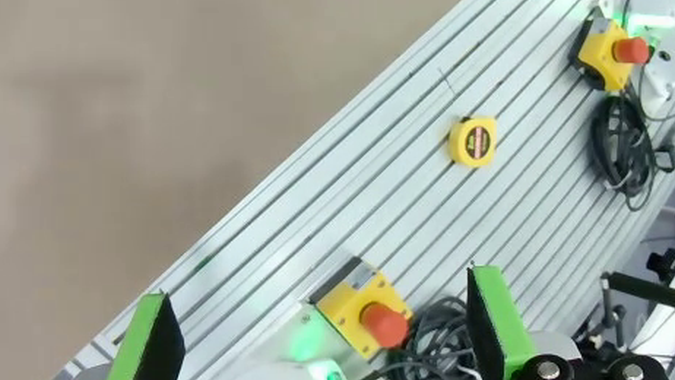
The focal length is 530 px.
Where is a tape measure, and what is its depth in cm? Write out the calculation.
Pixel: (474, 136)
Edges: (472, 117), (472, 167)
Size in the image = 167 - 117 = 50 px
Physical size ~ 5.9 cm
Depth = focal length * physical size / size in the image = 530 * 5.9 / 50 = 62.5 cm
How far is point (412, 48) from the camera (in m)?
0.592
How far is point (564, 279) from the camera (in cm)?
75.3
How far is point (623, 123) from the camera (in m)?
0.725
